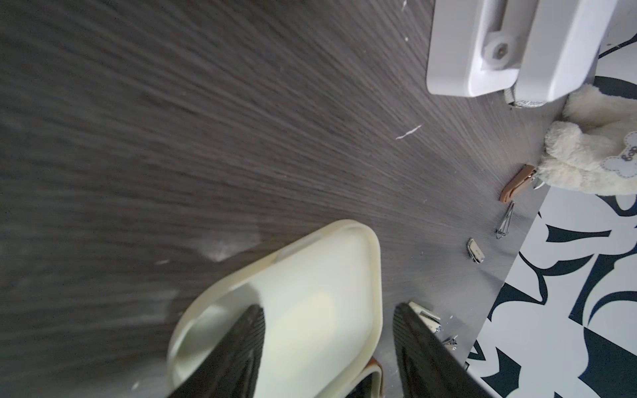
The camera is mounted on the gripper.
Query: Approach-axis distance from fingertips to the lid at (315, 284), please. Answer in inches. Return JSON.
Result: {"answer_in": 0.7}
